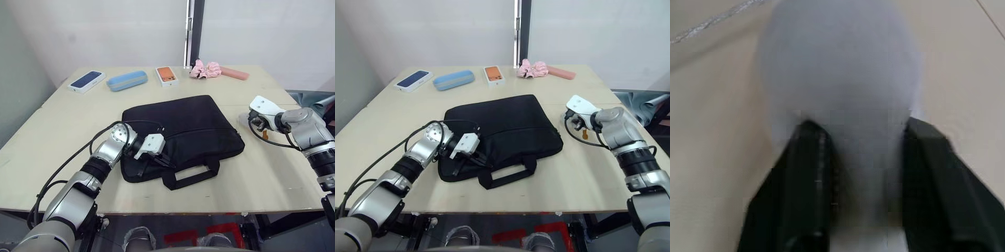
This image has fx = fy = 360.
Between the spot at pixel (676,200) and the mouse seen at (843,73), the one that lies farther from the camera is the spot at pixel (676,200).
The range offset of the spot at pixel (684,178) beyond the spot at pixel (842,127) is 35mm.
The distance from the camera to the spot at pixel (799,33) comes out to 91mm.
The spot at pixel (799,33) and the mouse seen at (843,73) sit about 19mm from each other.
Seen from the camera, the spot at pixel (821,22) lies at a depth of 85mm.
The distance between the lens and the spot at pixel (846,33) is 83mm.
The spot at pixel (862,213) has a depth from the camera of 82mm.
